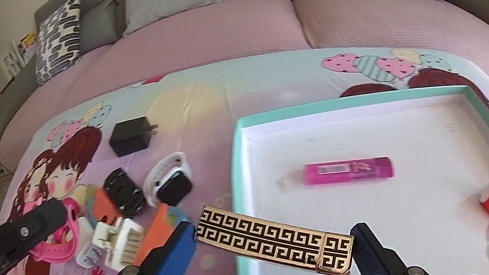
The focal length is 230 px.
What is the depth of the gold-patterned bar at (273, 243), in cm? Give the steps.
Physical size ≈ 1.9 cm
Opposite edges: (270, 262), (278, 222)
Apparent size = √((278 - 270)² + (262 - 222)²) = 41 px
Depth = focal length × physical size / apparent size = 230 × 1.9 / 41 = 10.7 cm
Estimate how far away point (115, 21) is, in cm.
76.4
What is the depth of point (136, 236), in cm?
18.7
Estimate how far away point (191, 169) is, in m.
0.24
